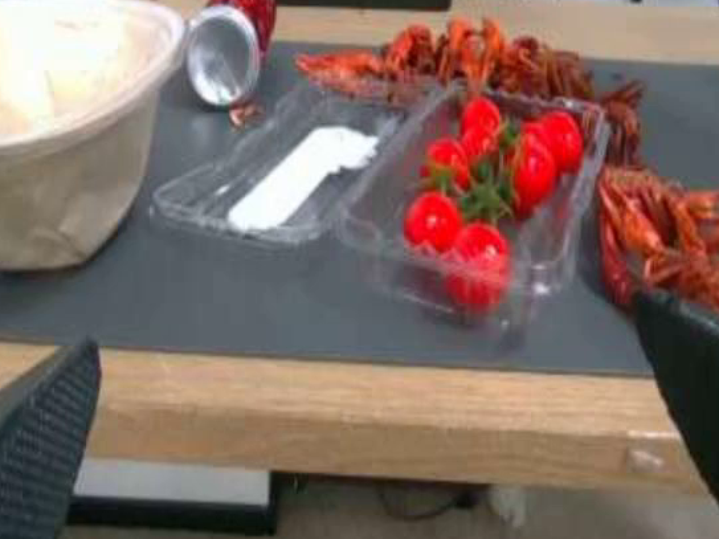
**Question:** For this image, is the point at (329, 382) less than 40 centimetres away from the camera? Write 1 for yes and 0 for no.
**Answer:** 1

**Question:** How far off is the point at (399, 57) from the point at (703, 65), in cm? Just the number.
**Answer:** 32.7

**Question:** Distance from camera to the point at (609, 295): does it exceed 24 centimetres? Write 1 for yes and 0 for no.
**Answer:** 1

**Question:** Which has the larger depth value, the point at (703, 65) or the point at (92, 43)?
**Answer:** point at (703, 65)

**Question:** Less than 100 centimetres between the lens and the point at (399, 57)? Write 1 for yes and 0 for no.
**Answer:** 1

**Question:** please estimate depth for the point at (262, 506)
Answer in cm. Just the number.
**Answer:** 116.9

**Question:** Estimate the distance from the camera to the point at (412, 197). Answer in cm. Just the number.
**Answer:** 35.3

